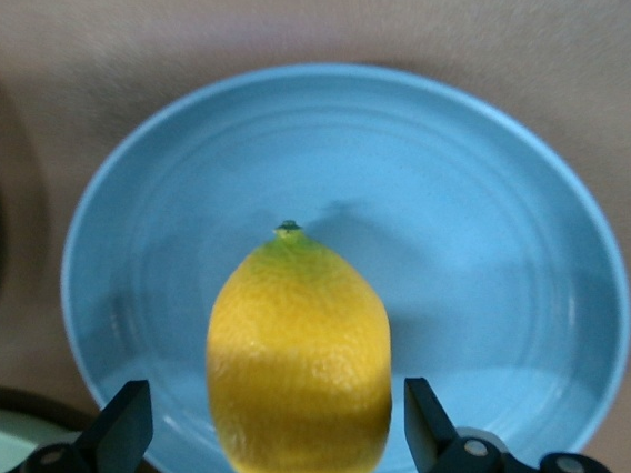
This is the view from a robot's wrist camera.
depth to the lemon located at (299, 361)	12 centimeters
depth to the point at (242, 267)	14 centimeters
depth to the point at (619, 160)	15 centimeters
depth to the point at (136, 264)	17 centimeters
